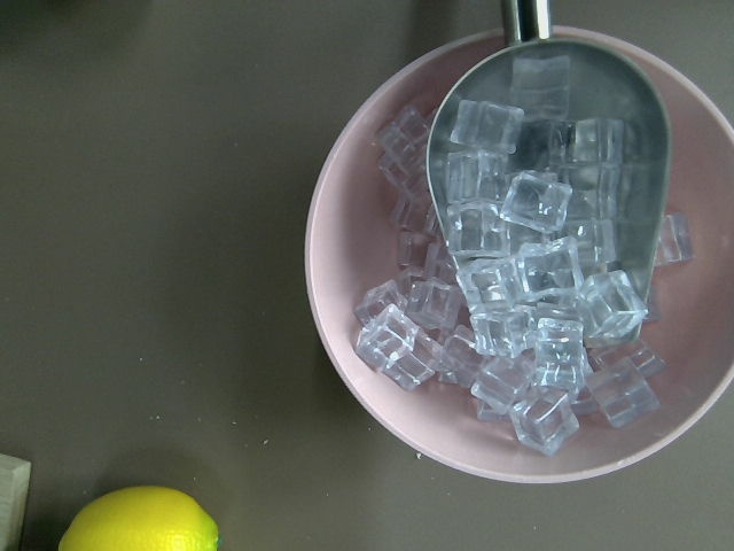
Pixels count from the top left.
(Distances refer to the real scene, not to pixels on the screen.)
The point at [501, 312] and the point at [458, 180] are 0.065 meters apart.
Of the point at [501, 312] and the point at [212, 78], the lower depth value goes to the point at [501, 312].
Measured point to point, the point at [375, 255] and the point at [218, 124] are 0.137 meters apart.
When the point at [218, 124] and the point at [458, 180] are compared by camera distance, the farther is the point at [218, 124].
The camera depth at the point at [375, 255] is 0.309 meters.
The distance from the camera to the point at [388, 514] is 0.344 meters.
